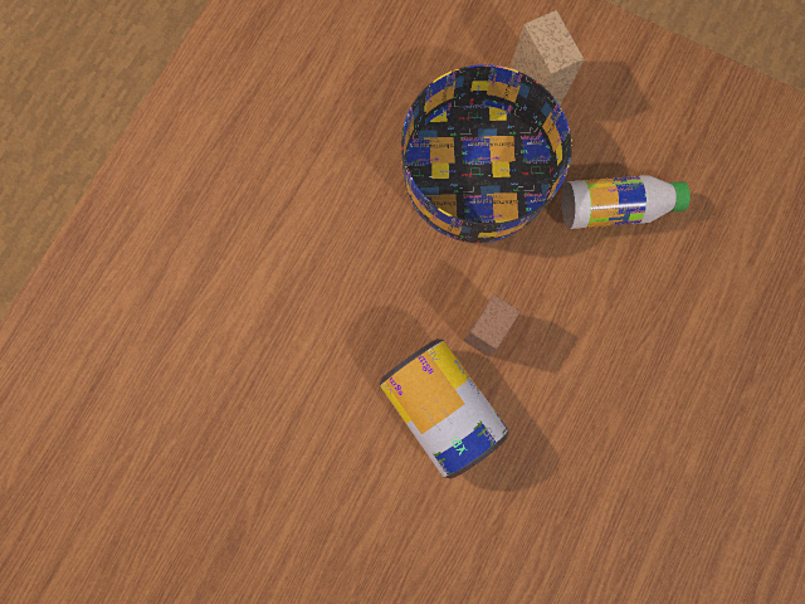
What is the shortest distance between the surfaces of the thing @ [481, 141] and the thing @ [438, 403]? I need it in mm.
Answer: 107
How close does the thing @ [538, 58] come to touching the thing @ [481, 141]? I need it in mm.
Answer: 6
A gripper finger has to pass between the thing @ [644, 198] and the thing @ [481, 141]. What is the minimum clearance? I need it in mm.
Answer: 10
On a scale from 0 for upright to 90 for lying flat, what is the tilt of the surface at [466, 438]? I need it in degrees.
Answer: 87
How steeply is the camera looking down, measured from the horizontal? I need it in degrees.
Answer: 80
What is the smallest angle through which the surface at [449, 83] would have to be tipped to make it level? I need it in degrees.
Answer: 89
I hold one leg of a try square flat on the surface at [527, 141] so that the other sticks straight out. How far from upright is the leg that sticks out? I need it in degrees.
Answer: 0
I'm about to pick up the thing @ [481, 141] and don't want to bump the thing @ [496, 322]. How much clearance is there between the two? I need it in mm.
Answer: 64
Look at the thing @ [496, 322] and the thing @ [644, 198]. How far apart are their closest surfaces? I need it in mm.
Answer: 111
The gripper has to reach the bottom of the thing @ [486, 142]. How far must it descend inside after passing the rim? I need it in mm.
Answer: 71
